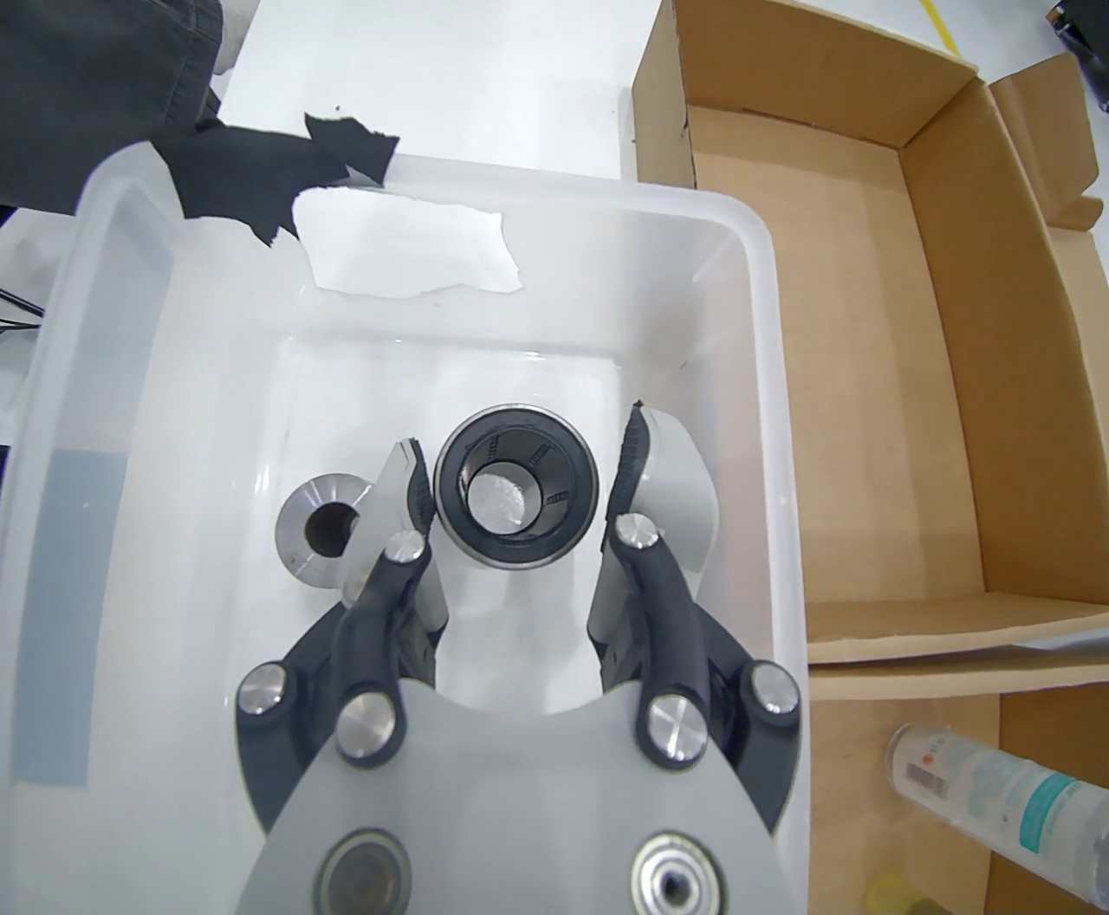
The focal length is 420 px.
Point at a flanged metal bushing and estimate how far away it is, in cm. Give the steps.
Pixel: (320, 529)
Edges: (300, 580), (333, 473)
Apparent span = √((333 - 300)² + (580 - 473)²) = 112 px
Actual span ≈ 3.6 cm
Distance from the camera = focal length × actual span / apparent span = 420 × 3.6 / 112 = 13.5 cm
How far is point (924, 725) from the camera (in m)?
0.191
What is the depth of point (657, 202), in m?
0.124
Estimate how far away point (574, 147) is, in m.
0.246
